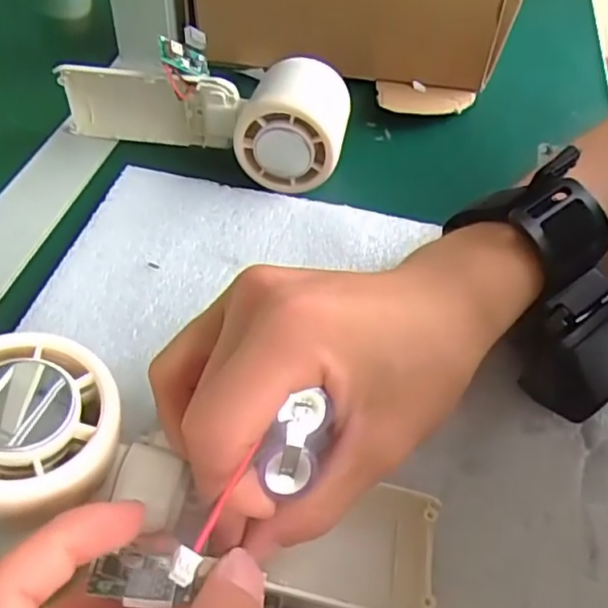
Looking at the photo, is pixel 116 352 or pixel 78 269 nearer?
pixel 116 352

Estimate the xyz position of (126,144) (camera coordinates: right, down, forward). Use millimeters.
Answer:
(-108, -96, 371)

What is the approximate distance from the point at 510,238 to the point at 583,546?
111 mm

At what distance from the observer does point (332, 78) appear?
345 mm

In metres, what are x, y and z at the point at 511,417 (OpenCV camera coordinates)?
(0.083, 0.045, 0.254)

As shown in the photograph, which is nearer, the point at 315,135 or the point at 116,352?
the point at 116,352

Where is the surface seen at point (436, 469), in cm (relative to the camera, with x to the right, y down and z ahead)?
(5.0, 6.2, 23.9)

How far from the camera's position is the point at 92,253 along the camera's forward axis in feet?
0.96

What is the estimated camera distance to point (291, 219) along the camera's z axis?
12.45 inches

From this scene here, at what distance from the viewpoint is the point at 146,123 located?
36.2 centimetres

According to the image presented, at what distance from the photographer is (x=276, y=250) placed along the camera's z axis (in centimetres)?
30.5

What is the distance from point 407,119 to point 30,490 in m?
0.31

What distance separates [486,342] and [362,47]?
287 mm

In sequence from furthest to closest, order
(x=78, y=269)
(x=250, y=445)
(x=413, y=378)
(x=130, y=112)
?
1. (x=130, y=112)
2. (x=78, y=269)
3. (x=413, y=378)
4. (x=250, y=445)

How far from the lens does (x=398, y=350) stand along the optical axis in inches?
7.48

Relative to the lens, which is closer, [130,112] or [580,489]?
[580,489]

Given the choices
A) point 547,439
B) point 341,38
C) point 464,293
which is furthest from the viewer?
point 341,38

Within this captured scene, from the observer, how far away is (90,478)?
177mm

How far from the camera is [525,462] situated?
24.2cm

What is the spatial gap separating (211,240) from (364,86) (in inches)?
7.19

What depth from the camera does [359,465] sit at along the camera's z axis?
0.19 metres

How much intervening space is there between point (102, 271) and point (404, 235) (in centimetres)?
14.9

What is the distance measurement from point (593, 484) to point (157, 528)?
0.16 meters
